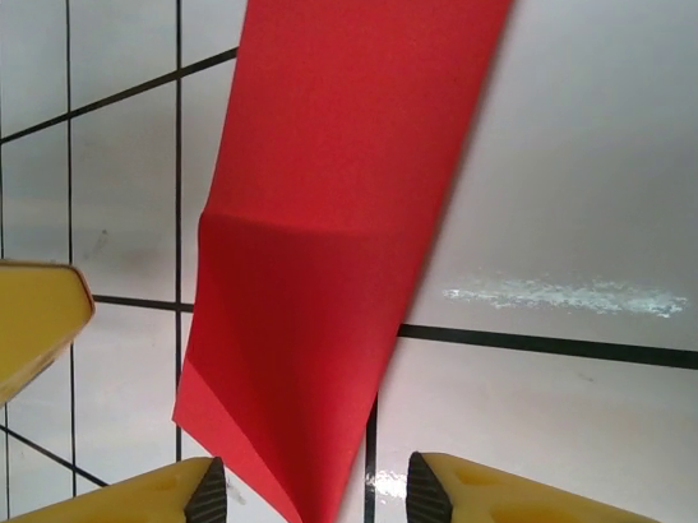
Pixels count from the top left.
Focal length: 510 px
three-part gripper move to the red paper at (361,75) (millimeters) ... right by 15, then up by 64, then forward by 102
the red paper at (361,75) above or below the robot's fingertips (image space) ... above
